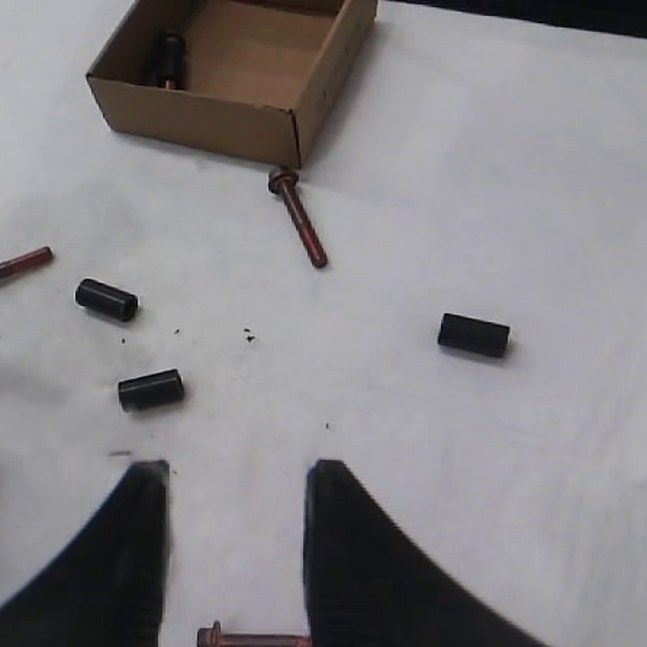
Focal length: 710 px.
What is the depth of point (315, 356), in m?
0.403
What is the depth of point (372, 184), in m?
0.454
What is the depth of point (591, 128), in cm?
44.6
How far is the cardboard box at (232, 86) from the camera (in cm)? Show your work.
Physical span ≈ 17.3 cm
Opposite edges: (89, 86), (344, 86)
Apparent span = 344 − 89 = 255 px
Depth = focal length × physical span ÷ apparent span = 710 × 17.3 ÷ 255 = 48.2 cm
